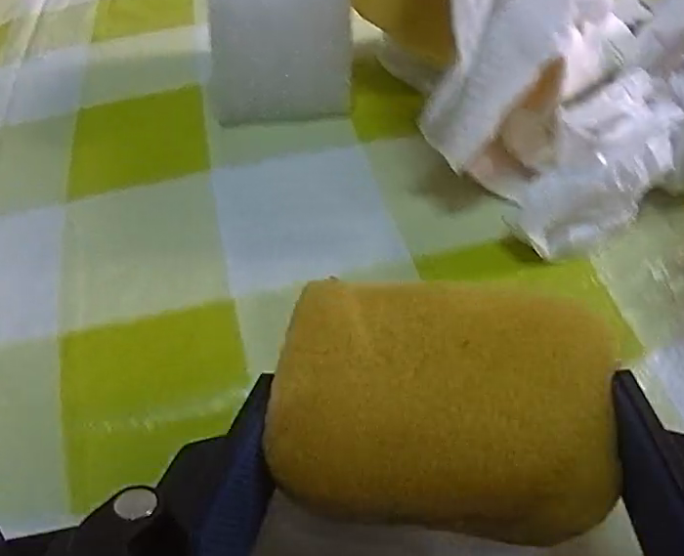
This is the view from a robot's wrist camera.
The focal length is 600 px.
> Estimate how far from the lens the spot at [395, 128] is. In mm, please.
228 millimetres
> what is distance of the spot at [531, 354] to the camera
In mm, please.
108 millimetres
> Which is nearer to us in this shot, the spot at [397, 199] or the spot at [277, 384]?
the spot at [277, 384]
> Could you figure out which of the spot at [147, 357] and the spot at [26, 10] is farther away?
the spot at [26, 10]
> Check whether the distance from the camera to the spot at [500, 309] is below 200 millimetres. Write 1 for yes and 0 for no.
1
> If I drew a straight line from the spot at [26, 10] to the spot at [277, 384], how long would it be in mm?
319 millimetres
